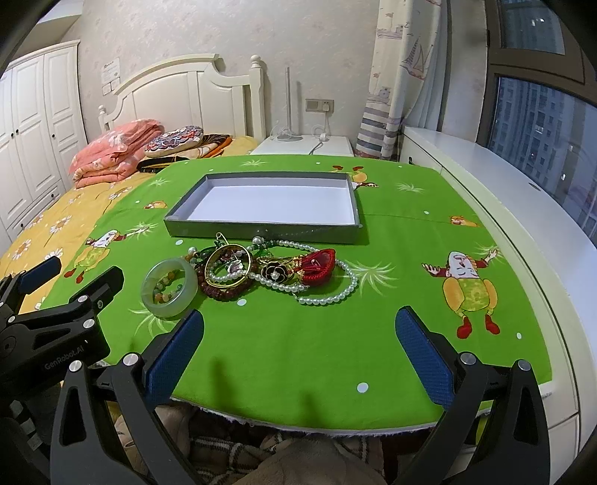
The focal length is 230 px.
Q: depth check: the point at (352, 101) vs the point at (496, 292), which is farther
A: point at (352, 101)
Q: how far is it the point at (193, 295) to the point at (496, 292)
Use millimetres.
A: 395
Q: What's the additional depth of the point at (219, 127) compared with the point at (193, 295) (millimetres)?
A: 1112
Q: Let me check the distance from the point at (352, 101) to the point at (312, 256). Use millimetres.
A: 1341
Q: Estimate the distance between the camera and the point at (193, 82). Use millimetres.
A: 1128
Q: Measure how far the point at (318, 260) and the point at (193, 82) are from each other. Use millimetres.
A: 1590
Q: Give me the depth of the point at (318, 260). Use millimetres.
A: 261
